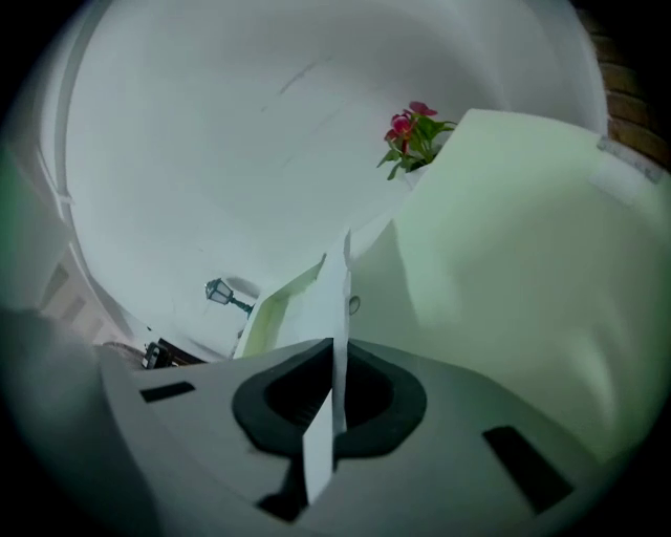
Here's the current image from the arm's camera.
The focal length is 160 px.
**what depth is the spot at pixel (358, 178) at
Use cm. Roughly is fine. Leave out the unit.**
29

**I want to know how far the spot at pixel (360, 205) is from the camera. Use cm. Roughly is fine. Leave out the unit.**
32

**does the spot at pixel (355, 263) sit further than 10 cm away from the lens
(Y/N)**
Y

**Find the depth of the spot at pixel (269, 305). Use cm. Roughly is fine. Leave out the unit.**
35

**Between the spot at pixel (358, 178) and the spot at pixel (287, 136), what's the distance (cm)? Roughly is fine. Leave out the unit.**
15

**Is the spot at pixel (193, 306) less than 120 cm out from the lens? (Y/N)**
Y

